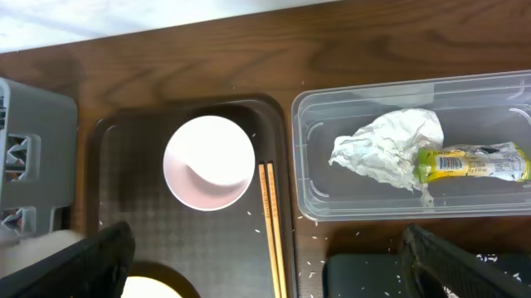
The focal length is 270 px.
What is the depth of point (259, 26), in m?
0.41
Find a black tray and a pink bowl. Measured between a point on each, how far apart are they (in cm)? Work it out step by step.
Black tray: pixel (207, 244), depth ≈ 37.4 cm
Pink bowl: pixel (209, 162), depth ≈ 38.5 cm
Difference across the image ≈ 11.4 cm
Depth difference = 38.5 - 37.4 = 1.1 cm
Straight-line distance = √(difference across the image² + depth difference²) = √(11.4² + 1.1²) = 11.5 cm
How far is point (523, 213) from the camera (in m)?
0.33
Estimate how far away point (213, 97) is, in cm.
40.4
